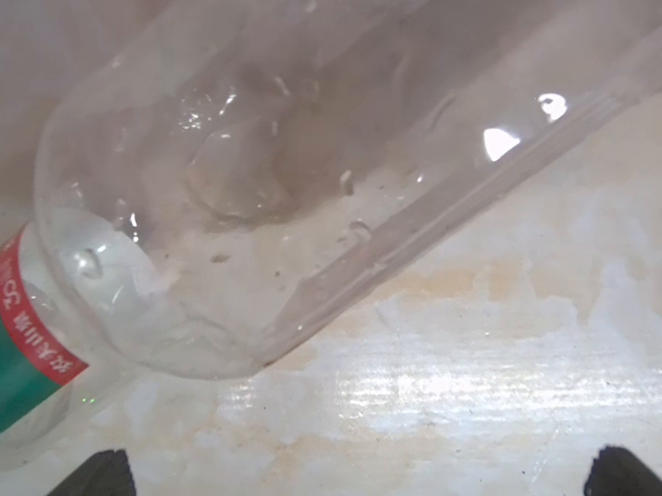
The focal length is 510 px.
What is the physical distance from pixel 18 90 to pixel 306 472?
134mm

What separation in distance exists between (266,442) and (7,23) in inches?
5.19

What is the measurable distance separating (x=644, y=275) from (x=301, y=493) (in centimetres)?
12.3

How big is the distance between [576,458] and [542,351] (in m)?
0.04

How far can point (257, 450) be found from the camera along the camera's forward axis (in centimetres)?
16.8

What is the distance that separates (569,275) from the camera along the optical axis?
0.15m

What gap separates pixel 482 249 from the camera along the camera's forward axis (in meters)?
0.14

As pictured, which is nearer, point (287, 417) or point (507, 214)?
point (507, 214)

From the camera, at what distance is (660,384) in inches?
6.18

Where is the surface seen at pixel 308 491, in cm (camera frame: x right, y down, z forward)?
(-0.7, 7.2, 17.3)

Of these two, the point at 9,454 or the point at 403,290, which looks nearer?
the point at 9,454

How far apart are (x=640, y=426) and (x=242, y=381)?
0.408 feet

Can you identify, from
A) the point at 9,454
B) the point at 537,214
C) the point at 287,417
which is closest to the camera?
the point at 9,454

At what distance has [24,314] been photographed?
98 mm

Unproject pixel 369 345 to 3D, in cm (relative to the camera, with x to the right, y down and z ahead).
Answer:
(1.2, 2.6, 15.5)

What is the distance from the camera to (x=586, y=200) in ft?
0.46

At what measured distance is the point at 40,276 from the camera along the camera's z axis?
9.6 cm

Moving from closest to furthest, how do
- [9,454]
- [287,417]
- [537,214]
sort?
[9,454], [537,214], [287,417]

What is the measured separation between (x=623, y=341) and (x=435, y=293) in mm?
59

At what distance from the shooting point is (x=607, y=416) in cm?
16.1

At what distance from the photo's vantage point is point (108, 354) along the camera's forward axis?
3.89 inches

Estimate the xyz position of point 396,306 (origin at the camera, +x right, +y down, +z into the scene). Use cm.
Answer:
(2.0, 1.5, 15.1)
